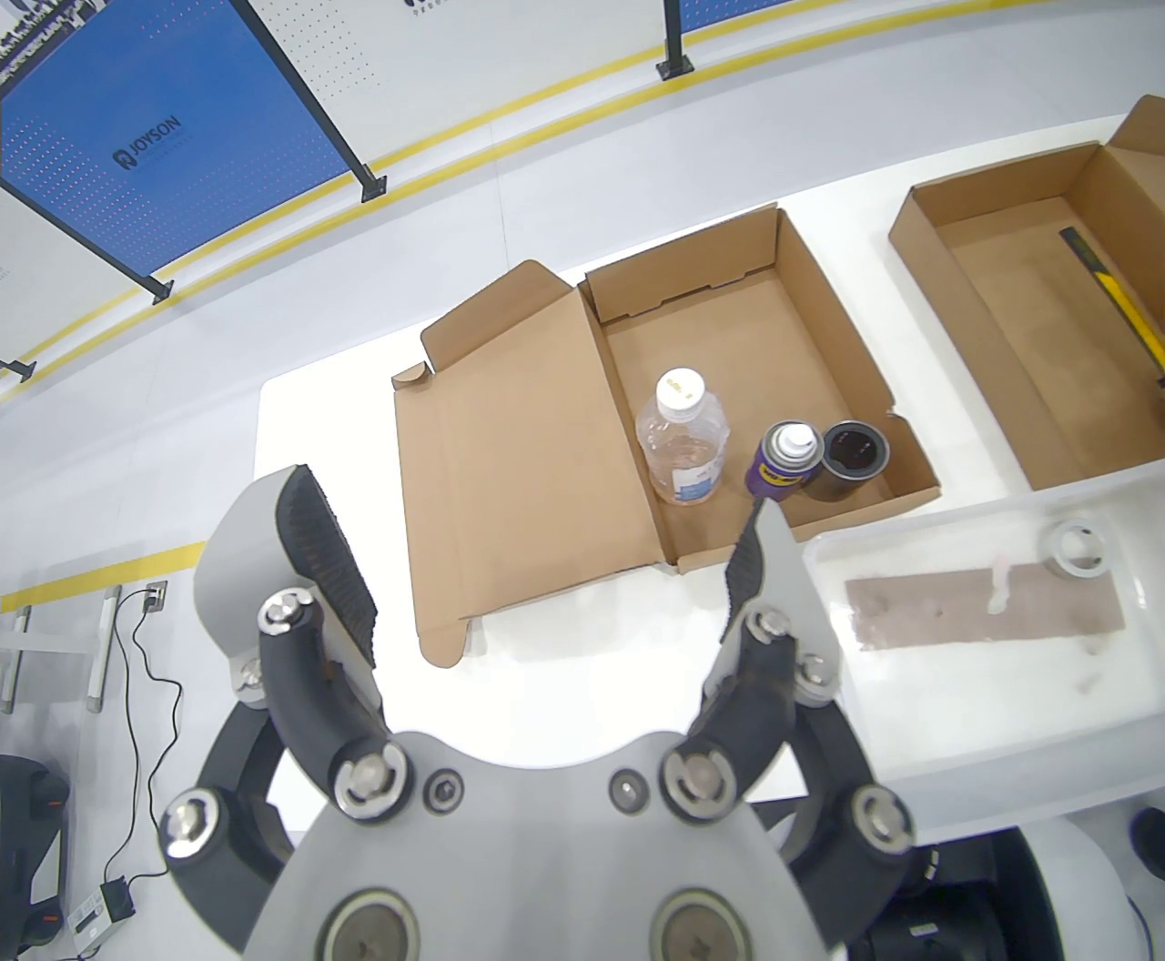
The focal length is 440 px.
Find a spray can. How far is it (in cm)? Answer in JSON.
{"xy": [790, 449], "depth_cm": 31.9}
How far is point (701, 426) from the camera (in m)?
0.294
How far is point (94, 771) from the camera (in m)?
1.477
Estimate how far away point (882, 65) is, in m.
1.490
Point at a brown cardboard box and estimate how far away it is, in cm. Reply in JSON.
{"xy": [523, 471], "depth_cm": 44.8}
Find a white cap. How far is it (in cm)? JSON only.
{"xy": [681, 389], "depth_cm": 27.4}
